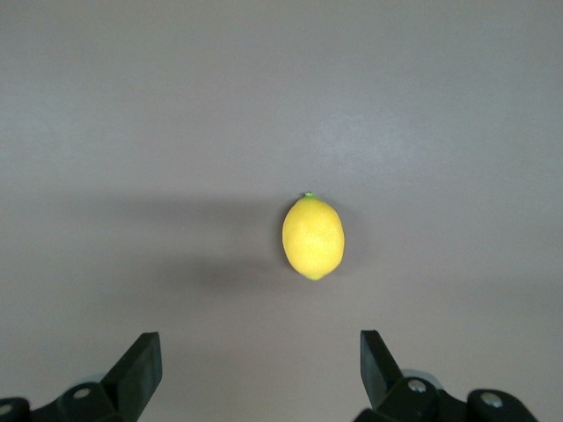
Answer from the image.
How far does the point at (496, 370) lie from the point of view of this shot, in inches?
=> 16.3 inches
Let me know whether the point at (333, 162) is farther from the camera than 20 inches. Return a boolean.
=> false
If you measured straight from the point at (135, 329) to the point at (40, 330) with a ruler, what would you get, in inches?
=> 5.0 inches
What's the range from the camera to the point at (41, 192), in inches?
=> 16.1 inches
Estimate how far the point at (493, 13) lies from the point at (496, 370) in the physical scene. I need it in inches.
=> 16.2 inches
